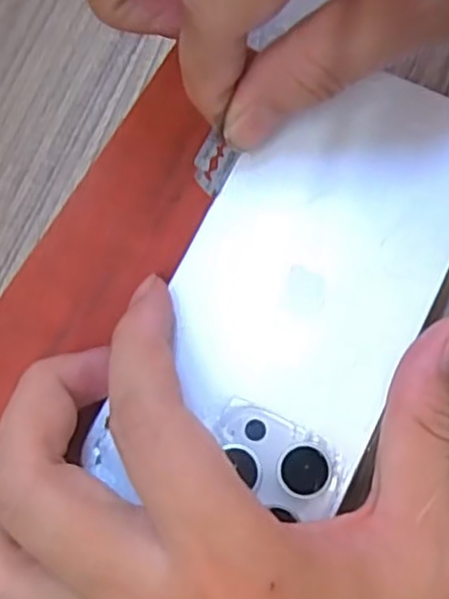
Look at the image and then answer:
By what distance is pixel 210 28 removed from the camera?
0.181 metres

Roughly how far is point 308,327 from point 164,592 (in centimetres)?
8.7

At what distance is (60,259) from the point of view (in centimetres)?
23.3

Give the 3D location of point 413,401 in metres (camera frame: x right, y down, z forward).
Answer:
(0.054, 0.029, 0.193)

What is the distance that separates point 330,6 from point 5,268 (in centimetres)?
15.9

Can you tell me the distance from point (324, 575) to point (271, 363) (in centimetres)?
6.4

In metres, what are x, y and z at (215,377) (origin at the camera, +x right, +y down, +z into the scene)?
(-0.003, 0.024, 0.209)

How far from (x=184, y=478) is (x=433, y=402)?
7.5 centimetres

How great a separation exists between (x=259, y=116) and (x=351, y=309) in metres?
0.065

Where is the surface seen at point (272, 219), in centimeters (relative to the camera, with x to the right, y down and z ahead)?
(1.6, -2.6, 22.1)

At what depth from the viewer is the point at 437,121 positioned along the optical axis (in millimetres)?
223

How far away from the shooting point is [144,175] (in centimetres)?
23.6

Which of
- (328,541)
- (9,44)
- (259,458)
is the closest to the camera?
(328,541)

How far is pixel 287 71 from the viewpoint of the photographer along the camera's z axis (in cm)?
19.6

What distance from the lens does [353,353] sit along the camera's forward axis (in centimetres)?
20.8

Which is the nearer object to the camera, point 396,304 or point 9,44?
point 396,304

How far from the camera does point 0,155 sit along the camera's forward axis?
28.8 cm

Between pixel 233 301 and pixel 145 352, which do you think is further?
pixel 233 301

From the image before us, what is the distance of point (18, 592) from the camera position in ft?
0.573

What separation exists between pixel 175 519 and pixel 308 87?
0.406 feet

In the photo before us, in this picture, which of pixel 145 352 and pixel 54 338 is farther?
pixel 54 338

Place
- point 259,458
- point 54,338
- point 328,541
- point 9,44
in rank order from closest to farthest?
point 328,541
point 259,458
point 54,338
point 9,44

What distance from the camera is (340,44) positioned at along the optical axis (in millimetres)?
187
